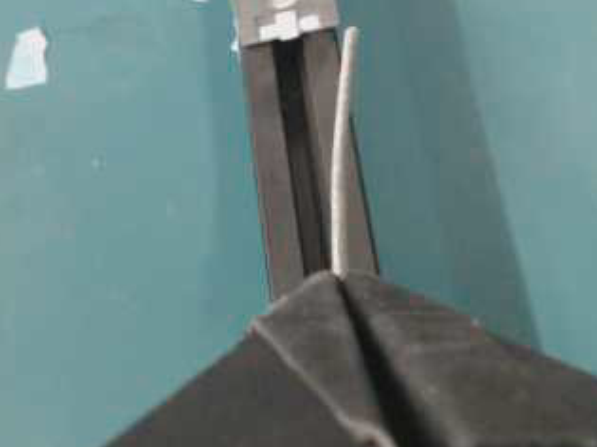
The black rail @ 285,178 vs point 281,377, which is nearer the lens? point 281,377
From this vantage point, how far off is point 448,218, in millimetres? approx. 264 mm
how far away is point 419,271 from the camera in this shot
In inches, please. approx. 10.1 in
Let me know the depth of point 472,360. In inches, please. approx. 4.3 in
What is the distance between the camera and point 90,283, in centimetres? approx. 27.0 cm
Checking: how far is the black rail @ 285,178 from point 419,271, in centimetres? approx. 4.3 cm
